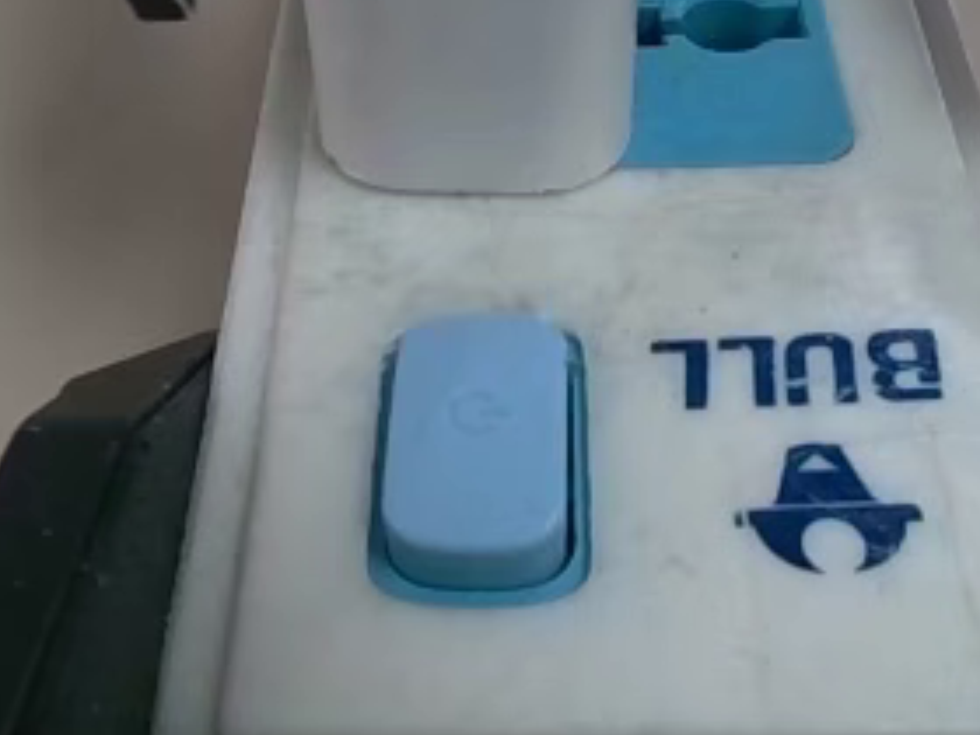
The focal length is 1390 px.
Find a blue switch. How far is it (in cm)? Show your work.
Pixel: (484, 386)
Edge pixels: (379, 460), (575, 460)
Apparent span = 575 − 379 = 196 px
Real span ≈ 1.2 cm
Depth = focal length × real span ÷ apparent span = 1390 × 1.2 ÷ 196 = 8.5 cm
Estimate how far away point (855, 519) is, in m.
0.082
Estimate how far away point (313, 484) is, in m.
0.085
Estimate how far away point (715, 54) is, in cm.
11.1
